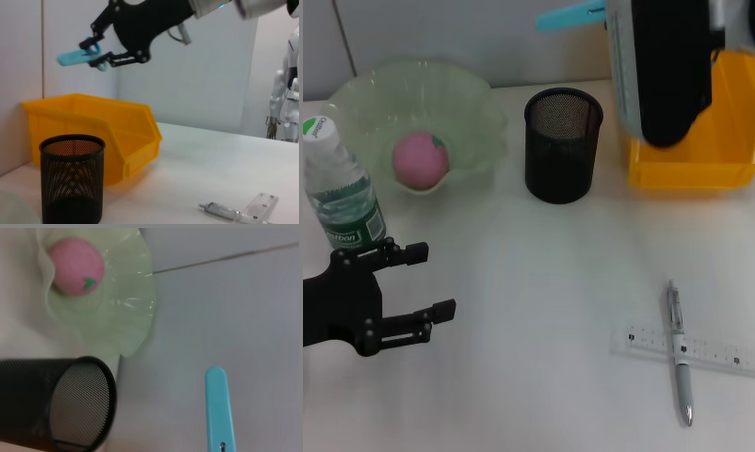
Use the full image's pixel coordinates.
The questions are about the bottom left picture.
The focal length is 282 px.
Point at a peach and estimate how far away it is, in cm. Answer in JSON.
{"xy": [75, 266], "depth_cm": 31.0}
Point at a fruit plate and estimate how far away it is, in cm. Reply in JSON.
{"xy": [122, 316], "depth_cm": 41.9}
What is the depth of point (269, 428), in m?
0.33
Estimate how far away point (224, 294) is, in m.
0.41
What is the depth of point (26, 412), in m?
0.21
